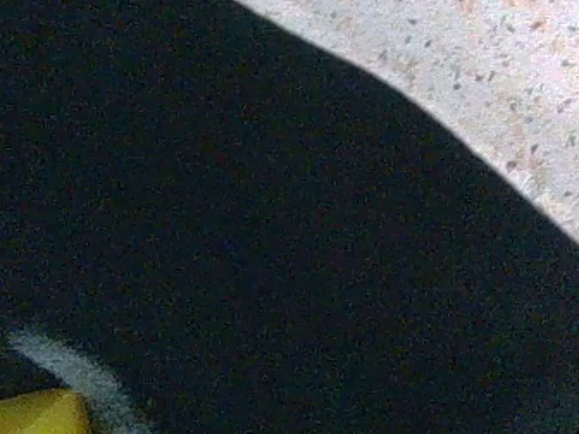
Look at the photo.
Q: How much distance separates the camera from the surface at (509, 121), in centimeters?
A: 14.7 cm
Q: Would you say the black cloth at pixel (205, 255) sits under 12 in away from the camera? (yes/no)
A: Yes
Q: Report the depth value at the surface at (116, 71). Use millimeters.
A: 122 mm
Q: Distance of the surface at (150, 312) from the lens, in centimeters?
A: 12.1 cm
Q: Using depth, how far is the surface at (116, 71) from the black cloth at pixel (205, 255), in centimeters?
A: 3.8 cm
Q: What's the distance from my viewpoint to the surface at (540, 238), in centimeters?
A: 15.5 cm
